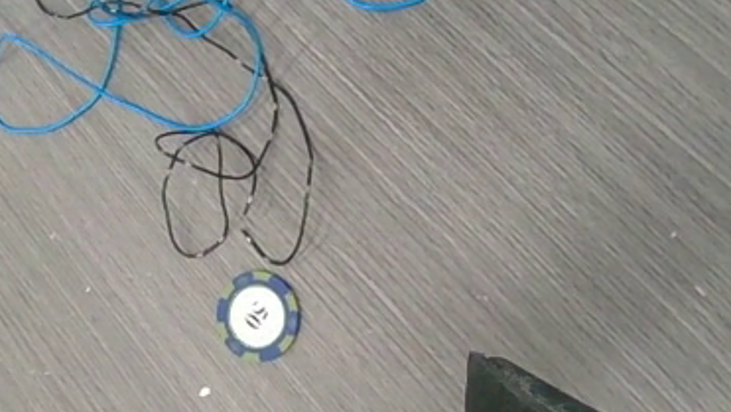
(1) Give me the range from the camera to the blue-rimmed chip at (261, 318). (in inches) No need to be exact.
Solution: roughly 15 in
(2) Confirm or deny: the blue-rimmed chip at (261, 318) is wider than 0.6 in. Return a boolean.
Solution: true
